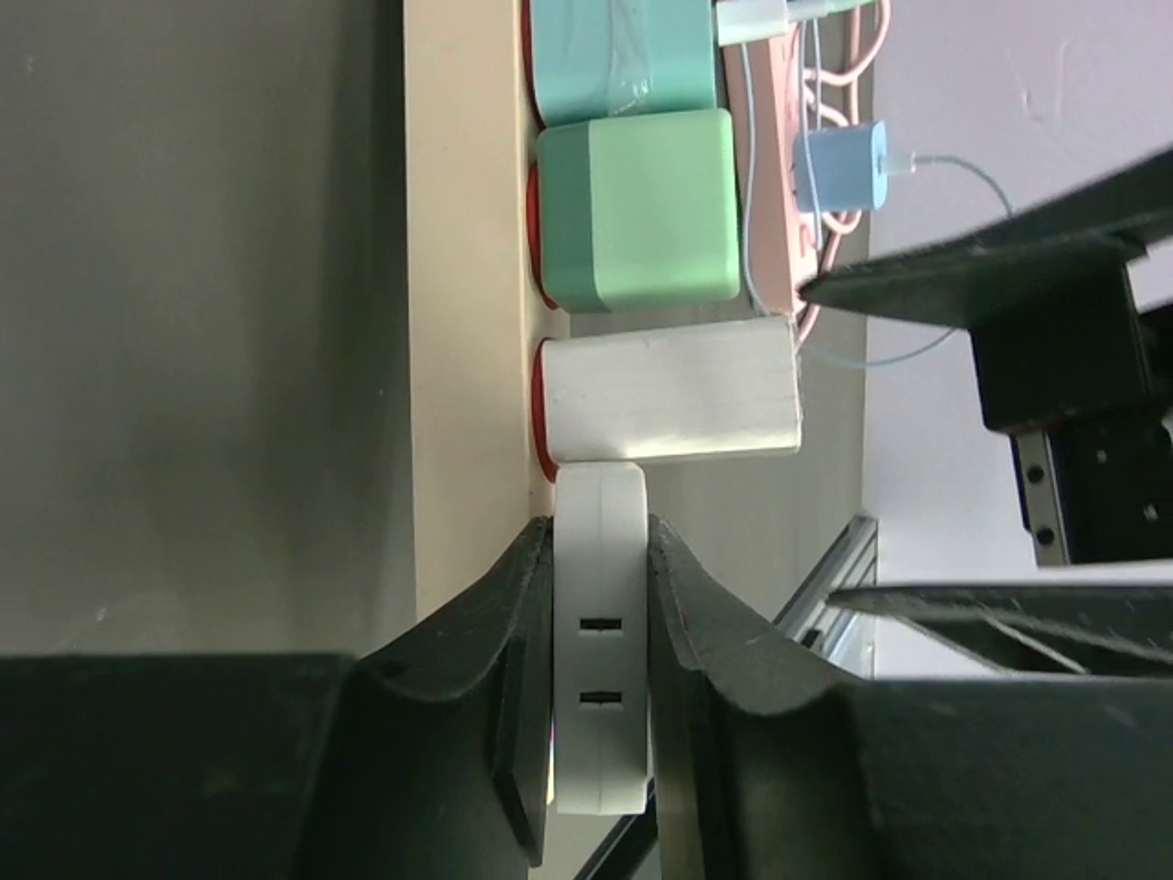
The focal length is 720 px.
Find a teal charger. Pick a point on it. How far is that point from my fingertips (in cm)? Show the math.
Where the fingertips would meet: pixel (600, 533), depth ≈ 14.9 cm
Teal charger: pixel (609, 55), depth ≈ 16.0 cm
Ahead = object depth - fingertip depth = 16.0 - 14.9 = 1.1 cm
Right of the fingertips ≈ 0.2 cm
Down from the fingertips ≈ -10.6 cm
Total distance = sqrt(ahead^2 + right^2 + down^2) = sqrt(1.1^2 + 0.2^2 + (-10.6)^2) = 10.7 cm
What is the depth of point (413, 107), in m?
0.16
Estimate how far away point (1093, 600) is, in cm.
17.1
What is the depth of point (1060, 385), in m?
0.22
